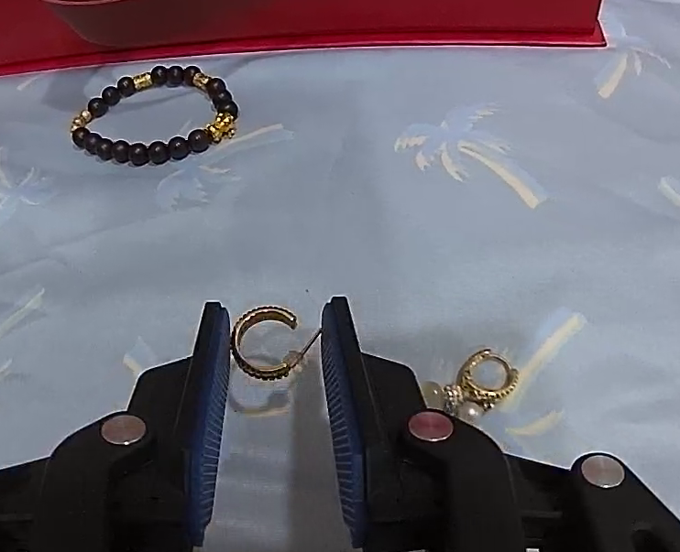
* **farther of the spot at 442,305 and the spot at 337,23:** The spot at 337,23
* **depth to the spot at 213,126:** 0.199 meters
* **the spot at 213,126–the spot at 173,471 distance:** 0.150 meters
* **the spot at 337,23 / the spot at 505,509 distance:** 0.202 meters
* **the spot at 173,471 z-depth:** 0.078 meters
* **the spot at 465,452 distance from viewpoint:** 0.080 meters
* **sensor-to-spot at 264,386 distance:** 0.150 meters
